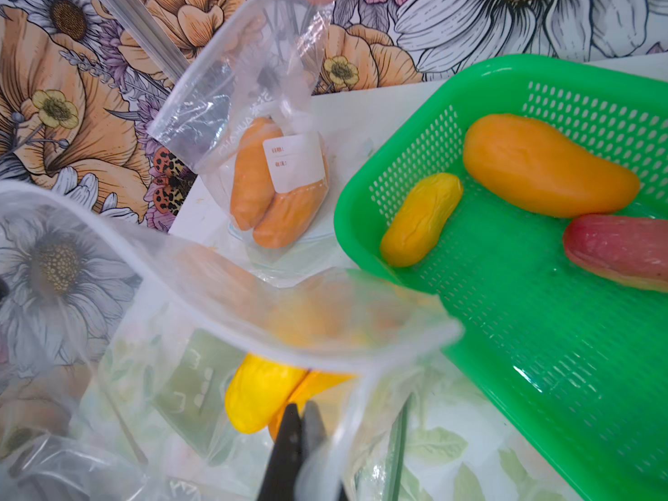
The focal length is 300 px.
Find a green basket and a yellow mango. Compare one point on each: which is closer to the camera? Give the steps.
Green basket: at (608, 367), depth ≈ 25.8 cm
Yellow mango: at (412, 235), depth ≈ 34.4 cm
Depths: 25.8 < 34.4
Closer to the camera: green basket
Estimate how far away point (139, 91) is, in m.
0.619
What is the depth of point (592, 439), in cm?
24.5
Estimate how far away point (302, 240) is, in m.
0.466
